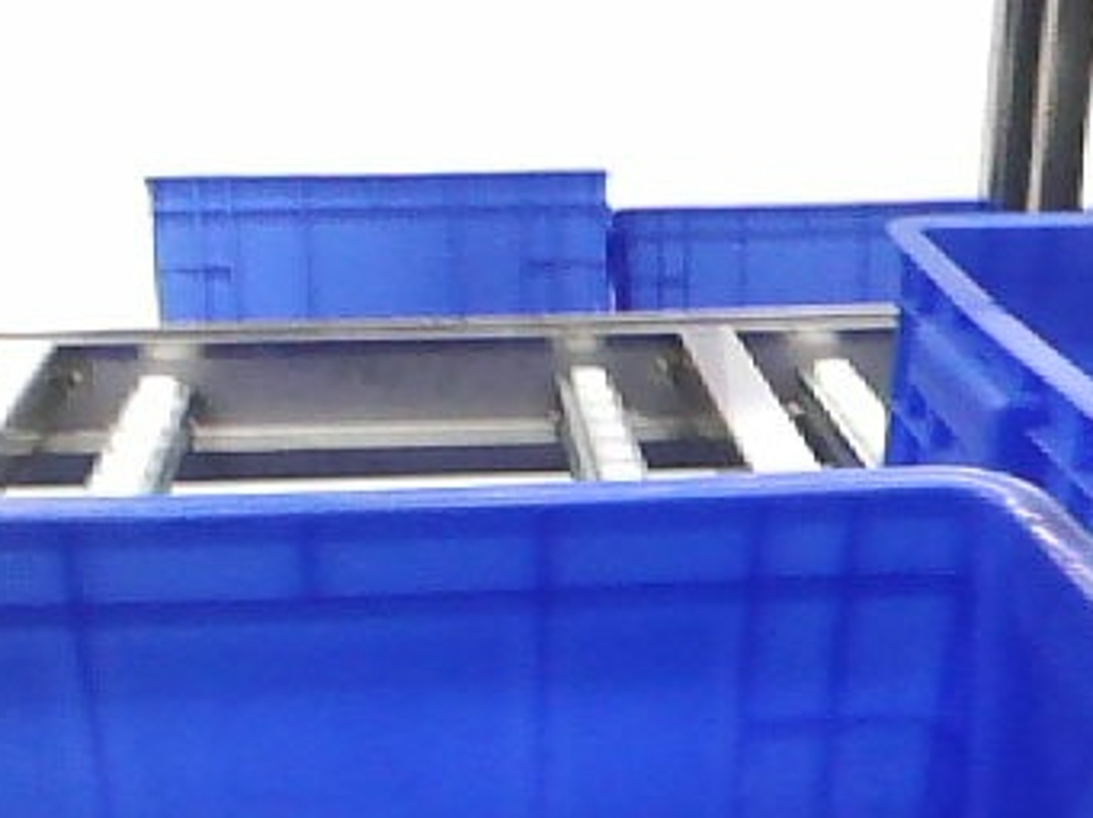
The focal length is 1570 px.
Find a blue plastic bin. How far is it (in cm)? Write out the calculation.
Location: (277, 248)
Opposite edges: (156, 251), (605, 240)
Size in pixels = sqrt((605 - 156)^2 + (251 - 240)^2) = 449 px
Actual size ≈ 36.6 cm
Distance = focal length * actual size / size in pixels = 1570 * 36.6 / 449 = 128.0 cm
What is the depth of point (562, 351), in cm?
104.2
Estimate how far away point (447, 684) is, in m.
0.47
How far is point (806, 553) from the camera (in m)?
0.46
